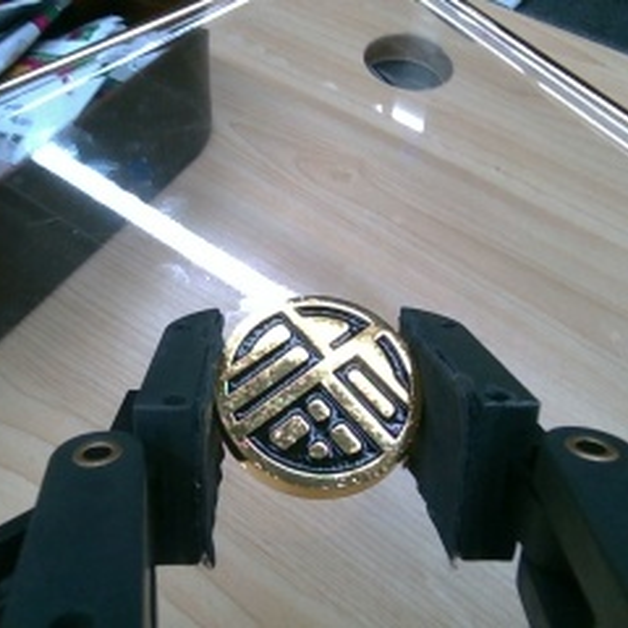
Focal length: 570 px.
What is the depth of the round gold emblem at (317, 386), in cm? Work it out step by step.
Physical span ≈ 3.1 cm
Edge pixels: (317, 299), (317, 495)
Span in pixels = 495 - 299 = 196 px
Depth = focal length * physical span / span in pixels = 570 * 3.1 / 196 = 9.0 cm
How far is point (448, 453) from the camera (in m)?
0.08
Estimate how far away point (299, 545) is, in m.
0.19
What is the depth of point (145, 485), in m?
0.06
